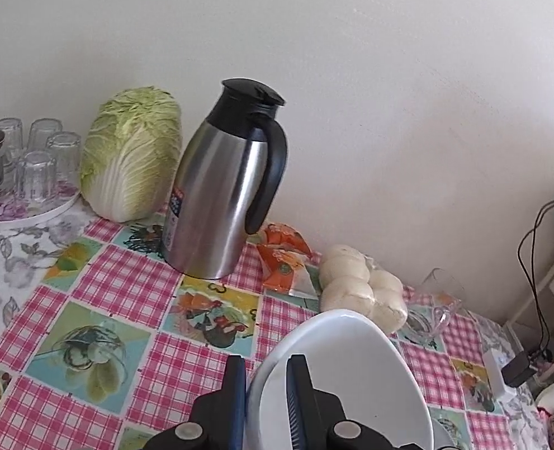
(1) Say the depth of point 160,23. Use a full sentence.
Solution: From the viewpoint of this photo, point 160,23 is 493 mm away.
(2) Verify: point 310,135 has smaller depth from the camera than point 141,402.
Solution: No
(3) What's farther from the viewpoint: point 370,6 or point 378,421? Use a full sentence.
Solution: Checking point 370,6 against point 378,421, the farther from the camera turns out to be point 370,6.
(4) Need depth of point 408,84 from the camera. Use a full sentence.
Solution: From the lens, point 408,84 is about 538 mm away.
